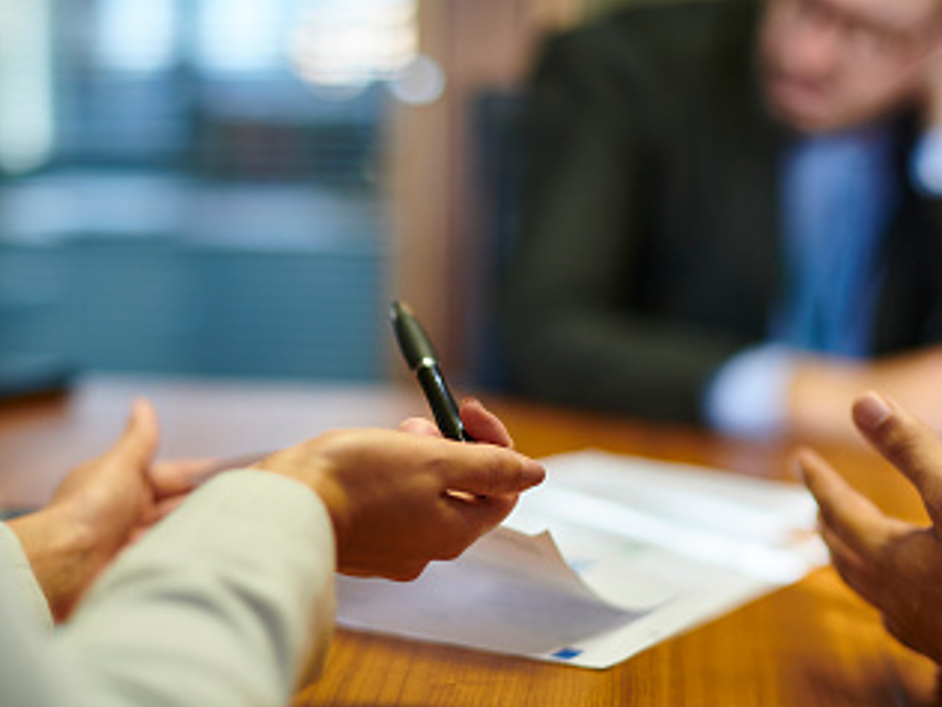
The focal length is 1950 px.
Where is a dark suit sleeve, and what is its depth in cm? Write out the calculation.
Location: (594, 246)
Edge pixels: (570, 34), (615, 410)
Apparent span = sqrt((615 - 570)**2 + (410 - 34)**2) = 379 px
Real span ~ 37.9 cm
Distance = focal length * real span / apparent span = 1950 * 37.9 / 379 = 195.0 cm
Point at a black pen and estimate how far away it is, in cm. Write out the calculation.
Location: (427, 371)
Edge pixels: (394, 302), (460, 440)
Apparent span = sqrt((460 - 394)**2 + (440 - 302)**2) = 153 px
Real span ~ 7.4 cm
Distance = focal length * real span / apparent span = 1950 * 7.4 / 153 = 94.3 cm
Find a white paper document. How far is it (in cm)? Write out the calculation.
Location: (600, 565)
Edge pixels: (338, 618), (815, 517)
Apparent span = sqrt((815 - 338)**2 + (618 - 517)**2) = 488 px
Real span ~ 25.6 cm
Distance = focal length * real span / apparent span = 1950 * 25.6 / 488 = 102.3 cm
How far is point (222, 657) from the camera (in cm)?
65.3
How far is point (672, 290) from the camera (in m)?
2.05
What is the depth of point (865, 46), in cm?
188.3
